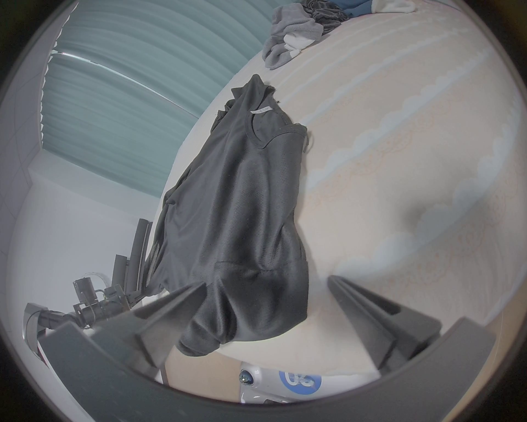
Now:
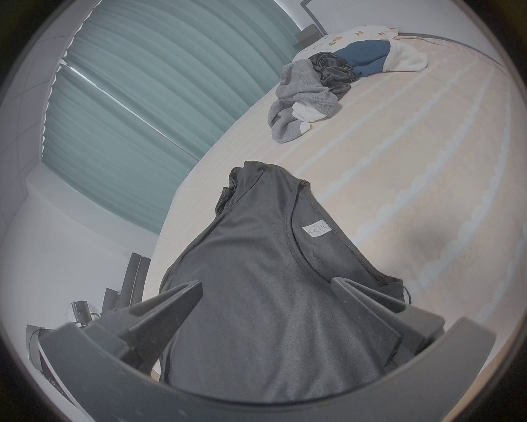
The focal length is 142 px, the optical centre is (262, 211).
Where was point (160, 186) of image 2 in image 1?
[162, 149]
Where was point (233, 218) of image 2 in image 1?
[225, 130]
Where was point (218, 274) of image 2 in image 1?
[208, 178]
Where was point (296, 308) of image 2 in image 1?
[274, 162]
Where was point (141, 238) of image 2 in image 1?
[147, 204]
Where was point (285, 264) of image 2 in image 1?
[266, 135]
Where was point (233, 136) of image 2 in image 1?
[231, 85]
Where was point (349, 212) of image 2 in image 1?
[326, 85]
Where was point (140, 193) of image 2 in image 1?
[142, 159]
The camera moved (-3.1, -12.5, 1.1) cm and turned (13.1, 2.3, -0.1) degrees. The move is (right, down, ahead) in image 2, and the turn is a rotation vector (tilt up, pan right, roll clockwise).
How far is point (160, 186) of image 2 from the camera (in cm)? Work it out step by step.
Same point in image 1: (162, 149)
Lens distortion: too large to triangulate
Depth by eye ≈ 157.8 cm
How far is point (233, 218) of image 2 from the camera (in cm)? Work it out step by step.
Same point in image 1: (225, 130)
Lens distortion: too large to triangulate
Depth by eye ≈ 30.5 cm
